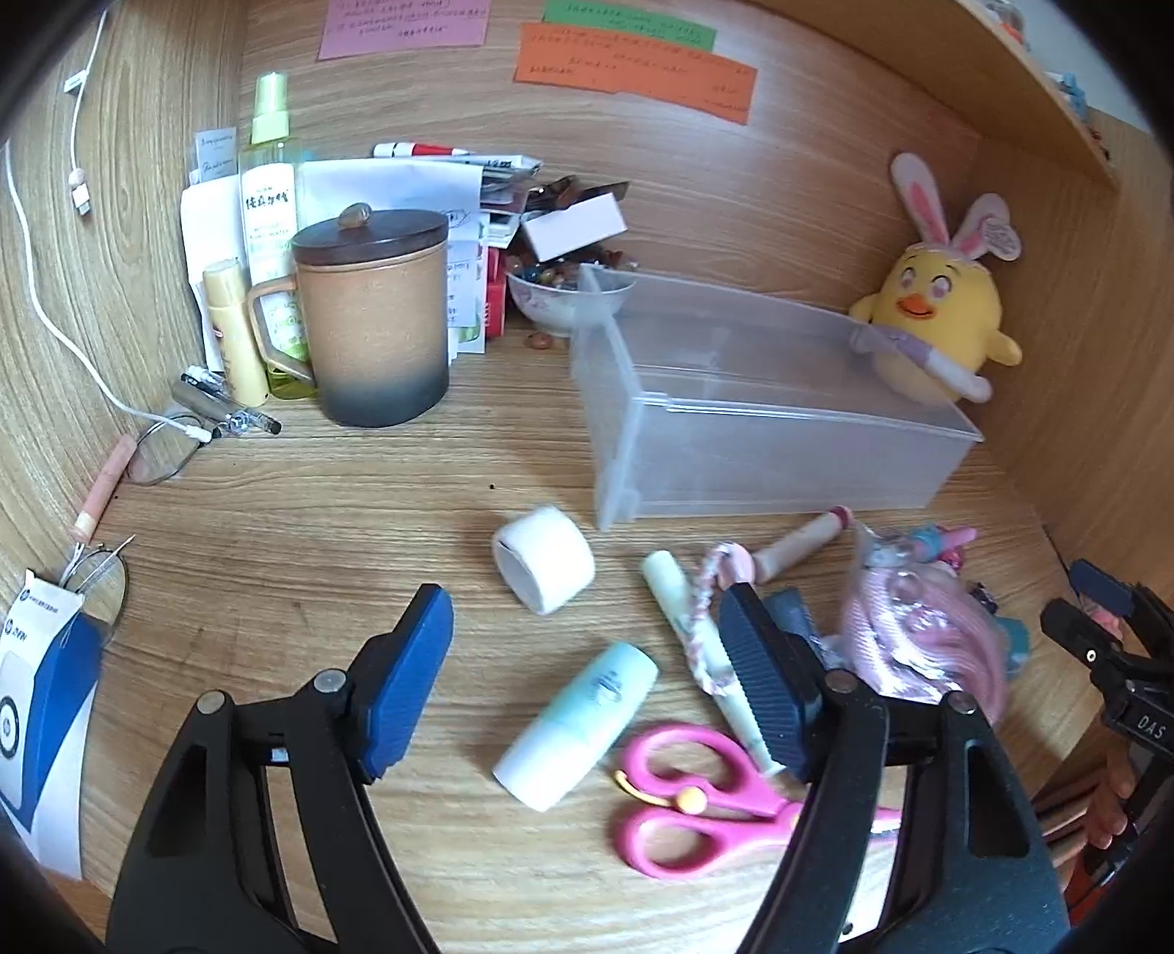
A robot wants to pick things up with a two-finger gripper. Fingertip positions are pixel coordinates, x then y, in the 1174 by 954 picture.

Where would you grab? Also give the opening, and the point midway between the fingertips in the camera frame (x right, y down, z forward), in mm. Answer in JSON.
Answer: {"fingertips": [[517, 826], [623, 631]], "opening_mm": 88, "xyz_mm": [-4, 89, 144]}

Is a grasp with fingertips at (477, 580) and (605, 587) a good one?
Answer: Yes

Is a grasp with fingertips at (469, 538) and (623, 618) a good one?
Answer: Yes

